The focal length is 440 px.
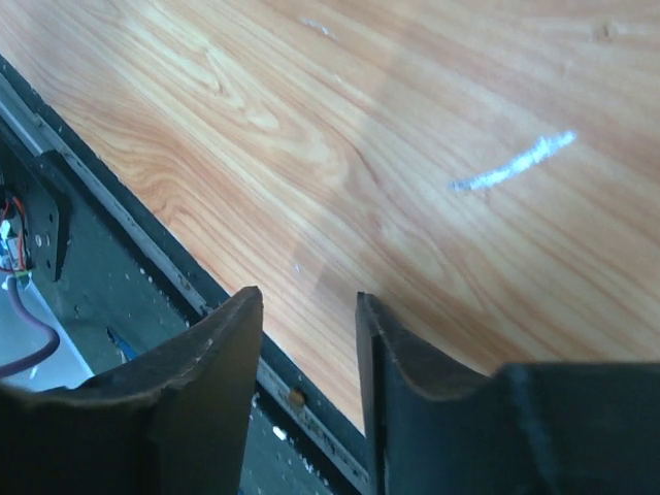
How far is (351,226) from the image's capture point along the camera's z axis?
15.0 centimetres

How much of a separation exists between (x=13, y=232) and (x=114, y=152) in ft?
0.560

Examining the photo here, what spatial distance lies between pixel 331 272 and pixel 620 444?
131 mm

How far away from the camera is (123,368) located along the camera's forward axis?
0.082 m

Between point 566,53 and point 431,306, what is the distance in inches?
3.00

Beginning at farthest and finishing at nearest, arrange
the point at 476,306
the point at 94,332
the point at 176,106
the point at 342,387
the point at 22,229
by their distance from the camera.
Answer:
the point at 22,229 > the point at 94,332 > the point at 176,106 > the point at 342,387 > the point at 476,306

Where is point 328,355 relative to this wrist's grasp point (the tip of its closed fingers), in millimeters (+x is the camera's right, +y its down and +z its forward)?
(7, 24, 20)

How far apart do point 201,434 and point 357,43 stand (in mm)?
116

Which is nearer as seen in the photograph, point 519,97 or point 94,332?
point 519,97

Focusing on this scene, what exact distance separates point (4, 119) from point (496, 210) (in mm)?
382

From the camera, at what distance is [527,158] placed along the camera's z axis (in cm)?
11.2

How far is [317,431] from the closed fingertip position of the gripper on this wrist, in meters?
0.074

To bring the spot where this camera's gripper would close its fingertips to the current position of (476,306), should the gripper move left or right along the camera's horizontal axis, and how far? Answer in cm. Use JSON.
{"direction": "right", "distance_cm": 5.0}

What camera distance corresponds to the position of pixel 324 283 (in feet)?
0.535

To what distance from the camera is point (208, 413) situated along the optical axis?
7.9 cm

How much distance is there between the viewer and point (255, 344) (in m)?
0.127

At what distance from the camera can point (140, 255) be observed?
0.256 m

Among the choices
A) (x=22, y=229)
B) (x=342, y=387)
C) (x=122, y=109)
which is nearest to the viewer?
(x=342, y=387)

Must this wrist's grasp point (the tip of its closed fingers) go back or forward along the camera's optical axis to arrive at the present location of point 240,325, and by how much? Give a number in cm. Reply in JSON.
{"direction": "back", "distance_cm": 3.9}

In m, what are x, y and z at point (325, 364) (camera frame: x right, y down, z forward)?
(-0.002, 0.045, 0.171)

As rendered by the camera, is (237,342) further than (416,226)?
No

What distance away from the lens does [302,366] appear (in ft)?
0.590

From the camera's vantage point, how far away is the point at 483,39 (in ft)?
0.369

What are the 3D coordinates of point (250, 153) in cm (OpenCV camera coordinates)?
(-3.2, -3.7, 17.4)

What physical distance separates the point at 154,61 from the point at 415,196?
146mm

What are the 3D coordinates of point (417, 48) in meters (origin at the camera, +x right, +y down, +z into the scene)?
(0.024, -0.056, 0.124)

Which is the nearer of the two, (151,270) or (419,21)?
(419,21)
